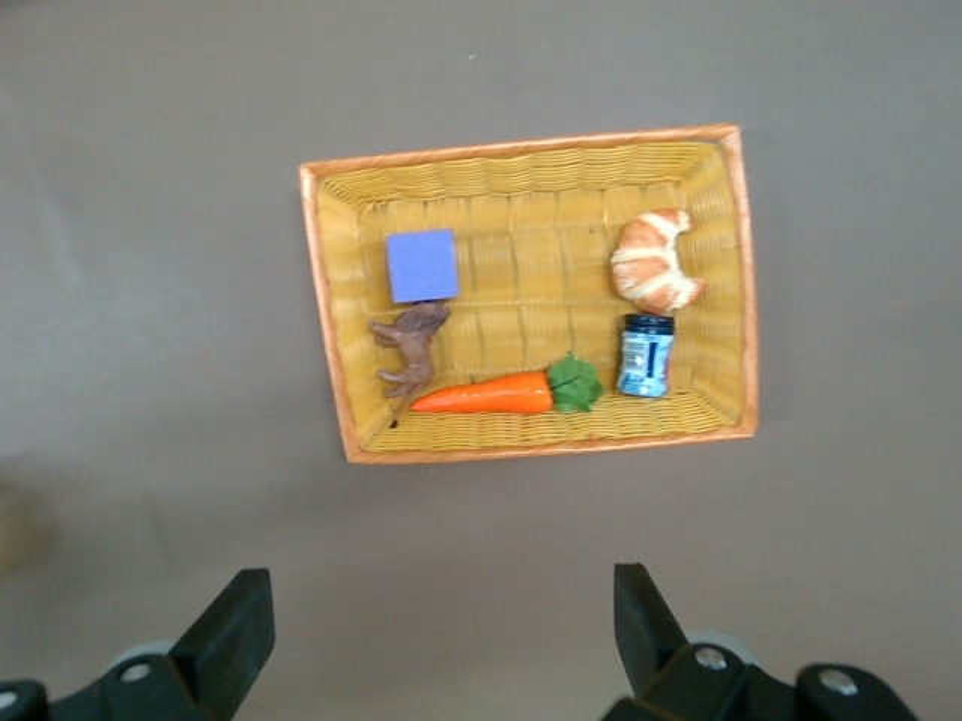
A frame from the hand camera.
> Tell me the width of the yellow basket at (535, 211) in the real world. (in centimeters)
39.5 centimeters.
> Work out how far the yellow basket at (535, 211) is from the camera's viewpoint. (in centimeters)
57.7 centimeters.
